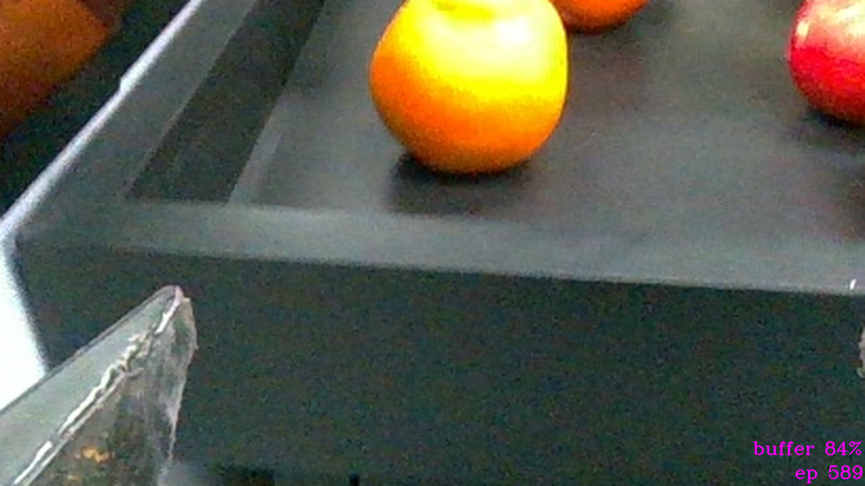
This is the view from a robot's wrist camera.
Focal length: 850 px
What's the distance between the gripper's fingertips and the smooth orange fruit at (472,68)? 10.1in
